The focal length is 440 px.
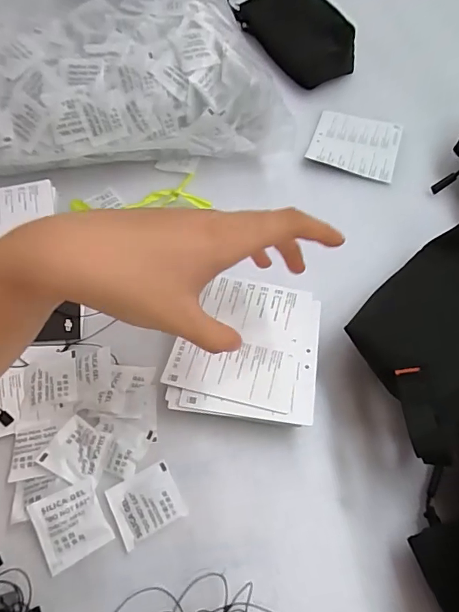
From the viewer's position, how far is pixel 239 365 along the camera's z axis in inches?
12.43

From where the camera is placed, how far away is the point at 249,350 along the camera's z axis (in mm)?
322

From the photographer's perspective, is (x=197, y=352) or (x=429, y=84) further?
(x=429, y=84)

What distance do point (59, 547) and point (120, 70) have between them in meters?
0.40

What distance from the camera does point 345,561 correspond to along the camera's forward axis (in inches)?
10.49

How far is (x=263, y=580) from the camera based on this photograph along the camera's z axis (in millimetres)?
262

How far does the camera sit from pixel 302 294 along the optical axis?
1.147 ft

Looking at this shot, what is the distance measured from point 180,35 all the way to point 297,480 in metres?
0.42

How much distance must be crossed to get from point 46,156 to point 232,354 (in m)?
0.27

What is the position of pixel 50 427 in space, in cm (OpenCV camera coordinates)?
(-12.5, 8.5, 30.8)

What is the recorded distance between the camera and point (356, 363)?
33.7 cm

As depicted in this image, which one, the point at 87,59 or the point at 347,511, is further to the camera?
the point at 87,59

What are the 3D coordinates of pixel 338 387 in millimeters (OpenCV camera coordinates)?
(81, 60, 327)

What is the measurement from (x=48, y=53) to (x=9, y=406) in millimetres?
322

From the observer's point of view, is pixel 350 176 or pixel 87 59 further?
pixel 350 176

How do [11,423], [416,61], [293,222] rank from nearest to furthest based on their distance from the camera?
1. [293,222]
2. [11,423]
3. [416,61]

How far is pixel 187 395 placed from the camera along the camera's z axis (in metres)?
0.30

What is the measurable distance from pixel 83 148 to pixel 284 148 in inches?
7.73

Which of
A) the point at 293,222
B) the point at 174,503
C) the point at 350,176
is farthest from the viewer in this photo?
the point at 350,176

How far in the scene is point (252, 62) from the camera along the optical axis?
1.486ft

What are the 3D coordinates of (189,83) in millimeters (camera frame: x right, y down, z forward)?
(-38, -212, 432)

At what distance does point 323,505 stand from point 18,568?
0.19 metres

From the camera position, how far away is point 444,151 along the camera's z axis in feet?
1.48
